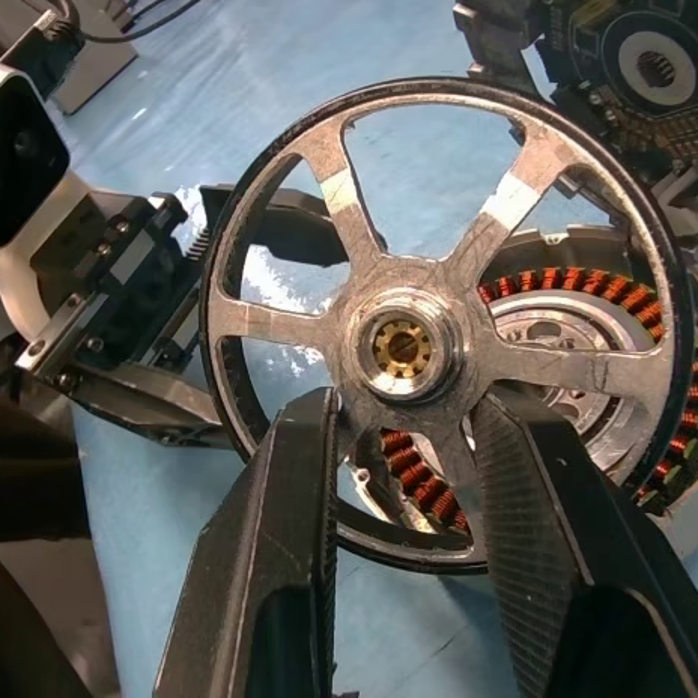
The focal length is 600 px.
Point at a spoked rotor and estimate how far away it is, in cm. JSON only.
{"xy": [409, 343], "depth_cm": 9.5}
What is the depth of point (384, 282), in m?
0.10
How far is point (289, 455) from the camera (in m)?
0.08
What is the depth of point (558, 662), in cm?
6.4
